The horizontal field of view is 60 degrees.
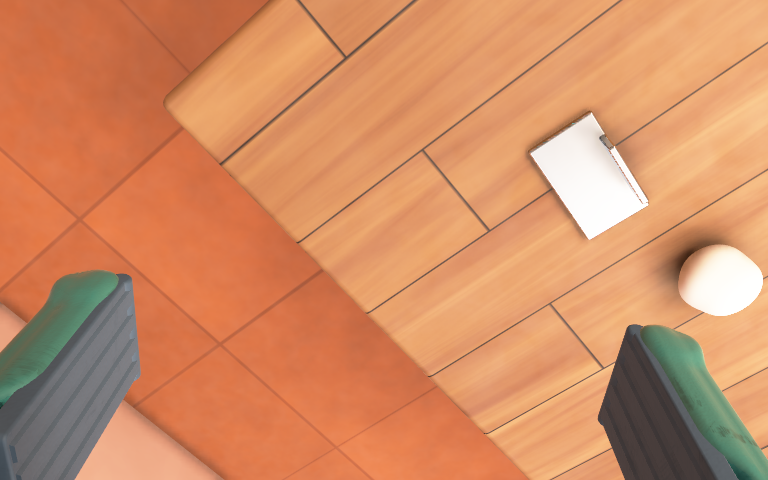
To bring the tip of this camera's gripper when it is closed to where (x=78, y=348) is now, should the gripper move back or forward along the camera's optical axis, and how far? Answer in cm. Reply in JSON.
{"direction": "back", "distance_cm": 2.7}

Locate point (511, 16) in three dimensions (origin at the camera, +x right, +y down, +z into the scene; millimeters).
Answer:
(90, -157, 463)

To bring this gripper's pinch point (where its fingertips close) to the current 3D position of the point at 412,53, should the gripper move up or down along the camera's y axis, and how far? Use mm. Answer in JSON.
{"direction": "up", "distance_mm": 156}

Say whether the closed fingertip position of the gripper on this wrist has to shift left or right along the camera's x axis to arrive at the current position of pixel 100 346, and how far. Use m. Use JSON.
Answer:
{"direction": "left", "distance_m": 0.048}

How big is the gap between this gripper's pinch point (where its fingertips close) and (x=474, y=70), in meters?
0.382

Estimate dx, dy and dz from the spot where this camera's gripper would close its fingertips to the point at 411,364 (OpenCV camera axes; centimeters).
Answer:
(6.4, 26.3, 137.2)

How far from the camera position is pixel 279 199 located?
53.3 centimetres

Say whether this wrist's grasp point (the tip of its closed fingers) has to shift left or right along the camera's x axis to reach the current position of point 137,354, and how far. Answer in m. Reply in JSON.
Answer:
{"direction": "left", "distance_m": 0.048}

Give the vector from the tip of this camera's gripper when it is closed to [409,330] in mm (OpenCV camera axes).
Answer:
(24, 59, 455)

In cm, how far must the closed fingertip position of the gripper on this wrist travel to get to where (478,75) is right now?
38.3

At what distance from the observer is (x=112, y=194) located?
1328mm

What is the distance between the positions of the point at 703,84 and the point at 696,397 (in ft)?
1.435

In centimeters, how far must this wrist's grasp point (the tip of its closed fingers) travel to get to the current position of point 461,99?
38.3

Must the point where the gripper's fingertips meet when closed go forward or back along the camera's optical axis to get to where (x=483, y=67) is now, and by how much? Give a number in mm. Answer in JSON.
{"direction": "forward", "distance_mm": 346}

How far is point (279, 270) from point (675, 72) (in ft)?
3.396

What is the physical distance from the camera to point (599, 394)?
2.026 ft

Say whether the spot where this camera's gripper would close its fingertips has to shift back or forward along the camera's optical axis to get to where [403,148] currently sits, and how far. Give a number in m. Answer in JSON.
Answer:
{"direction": "forward", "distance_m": 0.376}

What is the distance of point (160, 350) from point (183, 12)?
75.5cm

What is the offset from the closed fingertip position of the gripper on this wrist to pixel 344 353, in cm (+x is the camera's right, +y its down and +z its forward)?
(-8.8, 23.6, 136.2)

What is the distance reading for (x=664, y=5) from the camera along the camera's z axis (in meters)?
0.458
